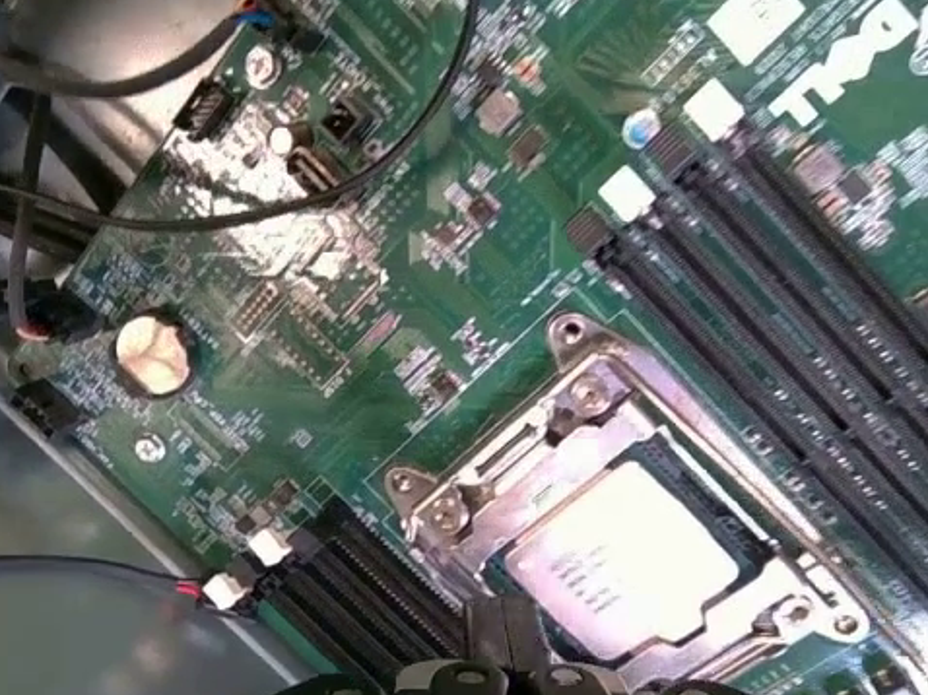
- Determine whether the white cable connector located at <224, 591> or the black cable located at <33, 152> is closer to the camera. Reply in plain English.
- The white cable connector located at <224, 591> and the black cable located at <33, 152> differ in depth, and the closer of them is the black cable.
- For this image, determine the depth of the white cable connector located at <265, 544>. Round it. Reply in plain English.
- From where the picture was taken, the white cable connector located at <265, 544> is about 0.19 m away.
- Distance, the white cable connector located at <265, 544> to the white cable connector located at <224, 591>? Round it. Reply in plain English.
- A straight line from the white cable connector located at <265, 544> to the white cable connector located at <224, 591> would be 0.02 m long.
